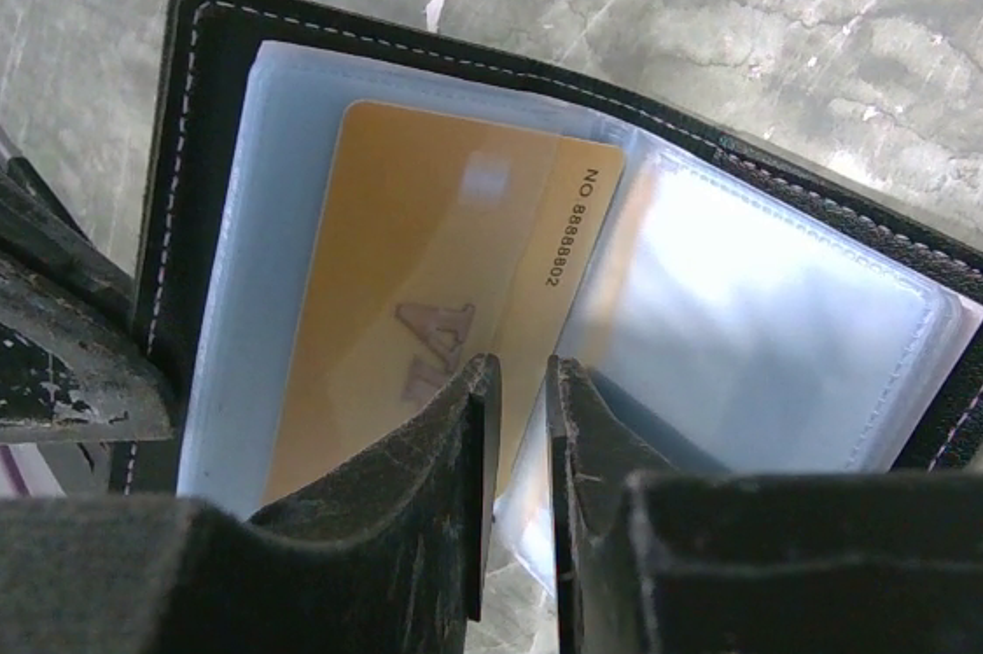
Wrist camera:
- Toward the card holder at <252, 39>, does the tan-orange credit card need to move up or down in the image?
[A] down [B] up
- [B]
- Relative position in the image: is the card holder at <252, 39> right or left of the tan-orange credit card?
[A] right [B] left
- [B]
